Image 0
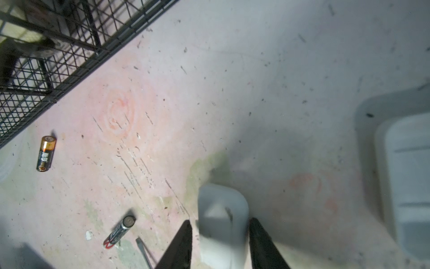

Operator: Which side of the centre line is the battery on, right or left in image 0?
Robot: left
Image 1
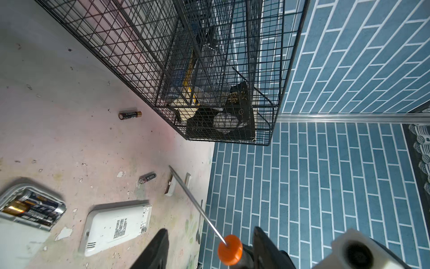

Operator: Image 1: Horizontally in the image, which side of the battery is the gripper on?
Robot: right
